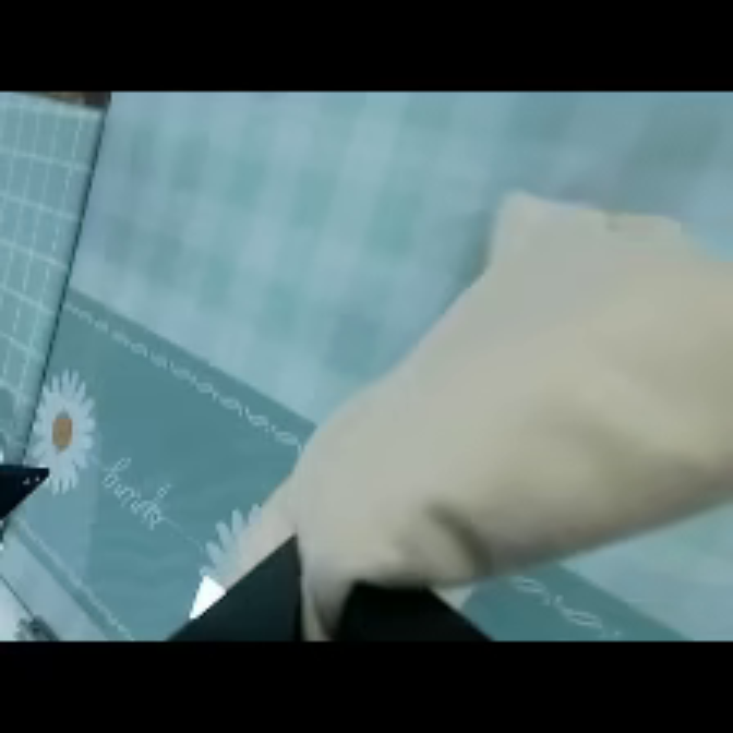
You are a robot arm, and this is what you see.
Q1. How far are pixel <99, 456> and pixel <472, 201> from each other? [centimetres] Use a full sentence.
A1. A straight line from pixel <99, 456> to pixel <472, 201> would be 43.3 centimetres long.

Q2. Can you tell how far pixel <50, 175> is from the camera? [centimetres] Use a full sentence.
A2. The estimated depth of pixel <50, 175> from the camera is 79.1 centimetres.

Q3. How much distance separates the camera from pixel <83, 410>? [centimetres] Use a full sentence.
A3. The z-distance from the camera to pixel <83, 410> is 73.8 centimetres.

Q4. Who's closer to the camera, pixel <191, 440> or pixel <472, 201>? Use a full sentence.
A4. From the camera's viewpoint, the closer of pixel <191, 440> and pixel <472, 201> is pixel <472, 201>.

